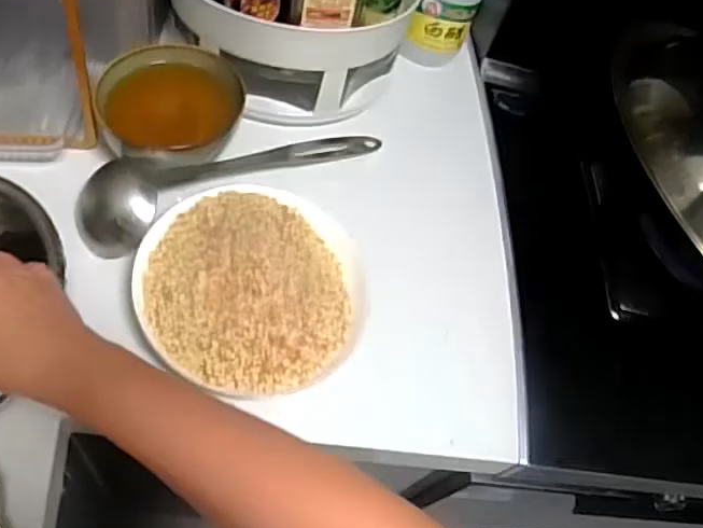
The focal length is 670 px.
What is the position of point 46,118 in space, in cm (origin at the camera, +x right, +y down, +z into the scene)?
(-30.0, -16.4, 62.7)

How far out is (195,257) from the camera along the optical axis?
54.1 cm

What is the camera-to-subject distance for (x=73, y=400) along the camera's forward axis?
0.296 meters

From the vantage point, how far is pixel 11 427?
0.478 metres

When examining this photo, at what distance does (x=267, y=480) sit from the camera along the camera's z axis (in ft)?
0.944

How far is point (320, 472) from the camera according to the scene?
29.6 centimetres

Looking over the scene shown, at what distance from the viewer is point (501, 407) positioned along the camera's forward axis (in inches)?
23.66

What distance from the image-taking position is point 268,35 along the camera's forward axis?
0.629 m

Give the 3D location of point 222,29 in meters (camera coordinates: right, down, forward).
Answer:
(-0.114, -0.238, 0.630)

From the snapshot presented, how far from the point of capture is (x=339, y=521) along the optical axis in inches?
11.14

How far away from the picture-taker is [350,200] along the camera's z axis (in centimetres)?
67.4
